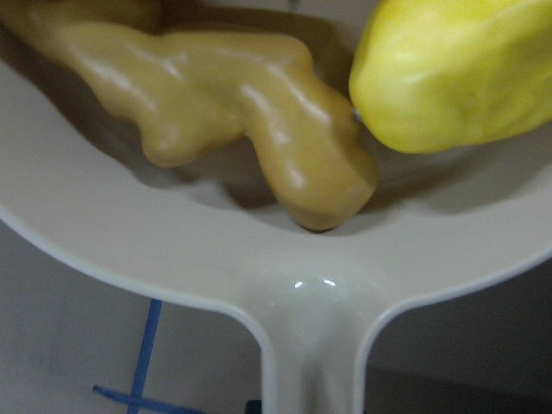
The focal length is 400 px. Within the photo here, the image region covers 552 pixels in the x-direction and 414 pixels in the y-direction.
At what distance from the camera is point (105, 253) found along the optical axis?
0.125 meters

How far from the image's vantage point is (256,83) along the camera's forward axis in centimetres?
14.3

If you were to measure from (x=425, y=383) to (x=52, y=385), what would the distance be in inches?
12.38

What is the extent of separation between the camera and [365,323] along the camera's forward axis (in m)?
0.128

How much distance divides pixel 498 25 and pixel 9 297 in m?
0.399

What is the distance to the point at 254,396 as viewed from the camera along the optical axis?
0.333m

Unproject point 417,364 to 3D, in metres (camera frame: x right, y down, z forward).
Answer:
(0.115, 0.127, 0.329)

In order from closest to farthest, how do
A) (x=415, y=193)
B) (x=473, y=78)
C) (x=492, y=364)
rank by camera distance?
(x=473, y=78)
(x=415, y=193)
(x=492, y=364)

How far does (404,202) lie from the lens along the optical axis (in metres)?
0.171

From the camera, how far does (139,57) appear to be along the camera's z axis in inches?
5.59

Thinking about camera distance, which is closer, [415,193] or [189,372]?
[415,193]

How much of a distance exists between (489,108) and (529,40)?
0.022m

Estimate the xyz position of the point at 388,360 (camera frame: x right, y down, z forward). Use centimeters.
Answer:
(9.2, 12.5, 33.0)

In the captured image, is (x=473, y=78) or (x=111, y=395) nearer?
(x=473, y=78)

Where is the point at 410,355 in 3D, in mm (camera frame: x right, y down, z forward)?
(110, 120, 329)

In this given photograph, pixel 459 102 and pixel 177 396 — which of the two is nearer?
pixel 459 102

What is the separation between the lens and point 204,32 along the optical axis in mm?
146

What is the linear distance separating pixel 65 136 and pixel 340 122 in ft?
0.351

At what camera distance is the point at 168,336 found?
1.114 ft

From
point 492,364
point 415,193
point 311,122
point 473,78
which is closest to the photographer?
point 473,78

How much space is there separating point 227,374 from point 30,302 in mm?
182

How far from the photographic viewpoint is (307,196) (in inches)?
5.68

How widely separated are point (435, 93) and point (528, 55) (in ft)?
0.087
